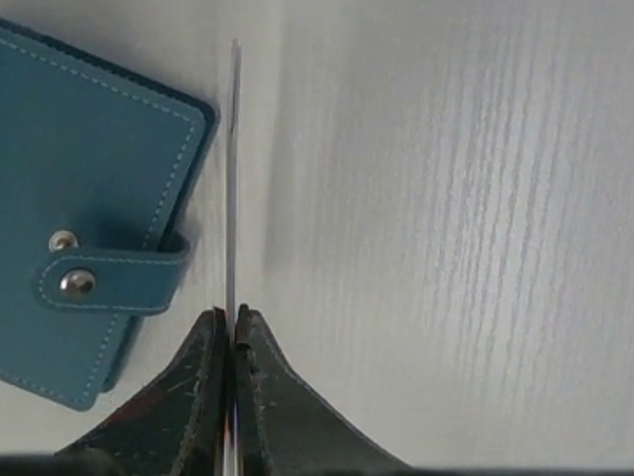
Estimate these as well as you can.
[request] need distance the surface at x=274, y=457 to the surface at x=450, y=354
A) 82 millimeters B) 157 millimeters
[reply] B) 157 millimeters
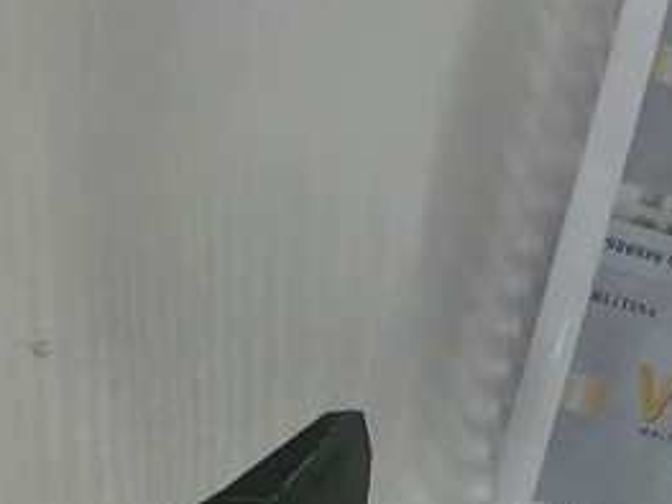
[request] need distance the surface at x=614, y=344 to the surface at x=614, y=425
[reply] 19 millimeters
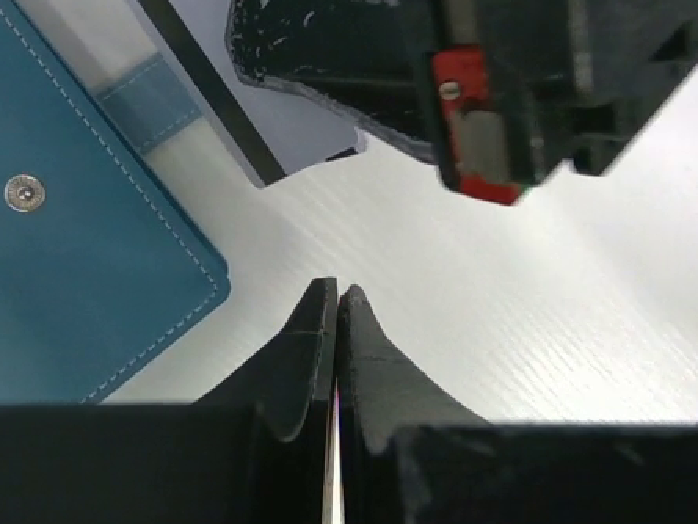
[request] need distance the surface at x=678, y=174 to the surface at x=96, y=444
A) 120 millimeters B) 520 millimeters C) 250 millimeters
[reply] C) 250 millimeters
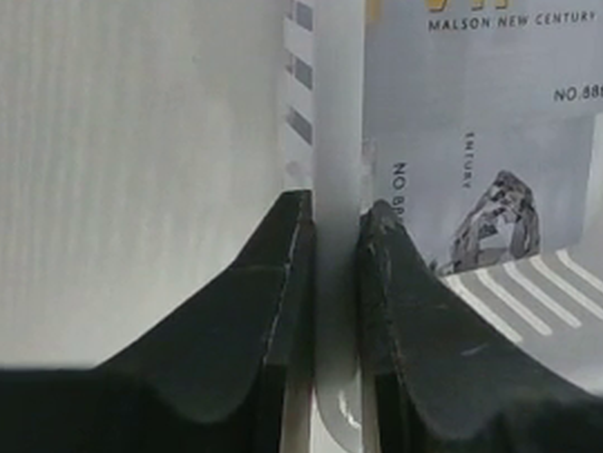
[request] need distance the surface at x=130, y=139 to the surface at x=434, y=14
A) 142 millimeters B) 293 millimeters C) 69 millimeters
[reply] C) 69 millimeters
